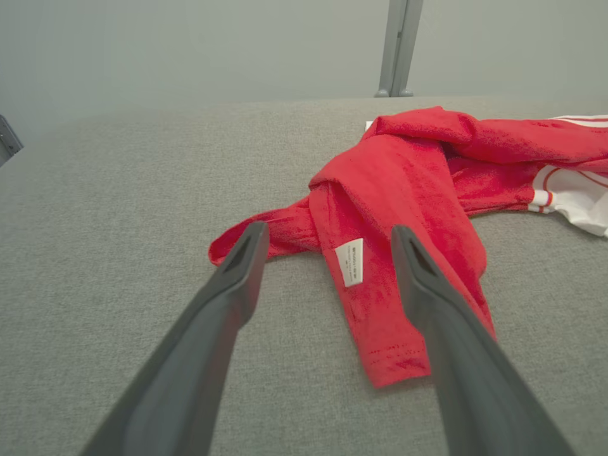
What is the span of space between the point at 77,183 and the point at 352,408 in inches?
12.60

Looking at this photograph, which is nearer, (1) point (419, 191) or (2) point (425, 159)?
(1) point (419, 191)

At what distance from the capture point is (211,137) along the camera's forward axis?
358 millimetres

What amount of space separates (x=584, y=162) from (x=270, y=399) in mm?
301

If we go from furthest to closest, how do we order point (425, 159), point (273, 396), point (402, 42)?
point (402, 42), point (425, 159), point (273, 396)

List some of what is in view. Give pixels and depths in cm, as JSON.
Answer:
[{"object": "garment", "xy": [422, 189], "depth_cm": 22.0}]

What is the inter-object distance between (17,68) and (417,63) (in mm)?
948

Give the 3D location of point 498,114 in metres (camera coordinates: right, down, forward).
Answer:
(0.266, -0.155, 0.403)

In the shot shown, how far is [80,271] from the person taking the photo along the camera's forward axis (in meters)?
0.232

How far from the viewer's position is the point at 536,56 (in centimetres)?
76.7

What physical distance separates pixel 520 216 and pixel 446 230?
0.108m

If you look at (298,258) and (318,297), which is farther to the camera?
(298,258)

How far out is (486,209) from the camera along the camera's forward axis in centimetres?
24.9

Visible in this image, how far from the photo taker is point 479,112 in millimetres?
406

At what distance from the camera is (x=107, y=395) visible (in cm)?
17.8

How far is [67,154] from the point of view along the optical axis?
0.354 meters

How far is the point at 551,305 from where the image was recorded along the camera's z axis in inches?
8.04

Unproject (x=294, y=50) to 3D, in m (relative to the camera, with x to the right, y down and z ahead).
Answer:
(-0.023, -0.422, 0.722)
